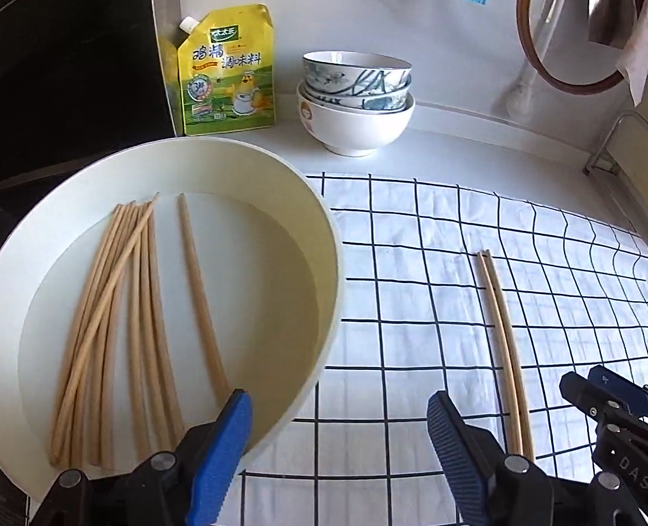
How much farther into the scene does the surface at (179, 190) lie than the surface at (339, 314)? (Unit: centimetres)

roughly 13 cm

closer to camera: the surface at (133, 96) or the surface at (589, 477)?

the surface at (589, 477)

The surface at (90, 261) is further than the surface at (311, 339) by how much? (Unit: centimetres)

roughly 3 cm

depth of the surface at (566, 475)
(Unit: centimetres)

roughly 17 cm

Let me check the distance from the surface at (339, 314) to the surface at (133, 96). (Unit: centimetres)

roughly 37 cm

